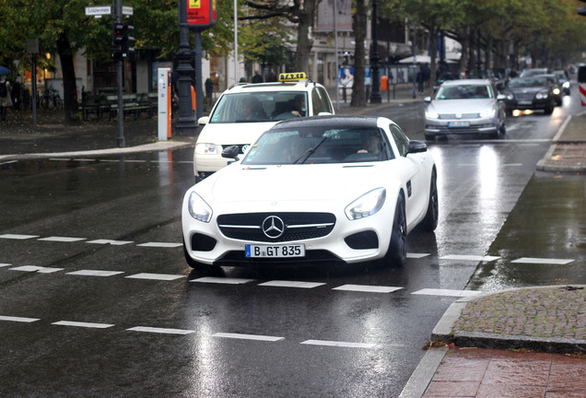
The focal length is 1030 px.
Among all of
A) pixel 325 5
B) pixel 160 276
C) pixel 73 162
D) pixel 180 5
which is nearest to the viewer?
pixel 160 276

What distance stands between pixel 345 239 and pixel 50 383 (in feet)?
11.6

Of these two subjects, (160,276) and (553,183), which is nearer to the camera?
(160,276)

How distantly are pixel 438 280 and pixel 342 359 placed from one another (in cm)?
277

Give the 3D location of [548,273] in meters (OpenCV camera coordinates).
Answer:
(2.27, 0.66, 9.12)

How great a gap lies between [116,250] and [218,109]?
7.02m

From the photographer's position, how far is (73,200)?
51.2ft

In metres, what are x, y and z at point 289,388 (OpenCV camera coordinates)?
(-0.02, 1.06, 5.75)

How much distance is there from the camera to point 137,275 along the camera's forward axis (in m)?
9.45

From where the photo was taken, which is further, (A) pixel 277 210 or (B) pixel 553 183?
(B) pixel 553 183

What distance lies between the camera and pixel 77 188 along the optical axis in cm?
1739

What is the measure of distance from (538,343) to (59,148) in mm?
22152

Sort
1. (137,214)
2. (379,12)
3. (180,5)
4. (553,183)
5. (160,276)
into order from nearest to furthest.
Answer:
(160,276) < (137,214) < (553,183) < (180,5) < (379,12)

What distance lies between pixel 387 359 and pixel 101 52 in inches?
1310

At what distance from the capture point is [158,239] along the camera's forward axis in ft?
38.1

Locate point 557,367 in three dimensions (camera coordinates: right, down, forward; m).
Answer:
(1.53, 0.97, 5.95)

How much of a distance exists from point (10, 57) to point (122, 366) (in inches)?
1536

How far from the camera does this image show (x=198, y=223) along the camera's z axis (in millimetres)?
9133

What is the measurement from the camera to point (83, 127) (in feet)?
116

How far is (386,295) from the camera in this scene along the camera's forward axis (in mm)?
8344

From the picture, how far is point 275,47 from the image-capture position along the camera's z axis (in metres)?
64.9

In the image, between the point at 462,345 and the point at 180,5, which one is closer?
the point at 462,345

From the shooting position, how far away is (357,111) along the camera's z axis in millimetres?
47469
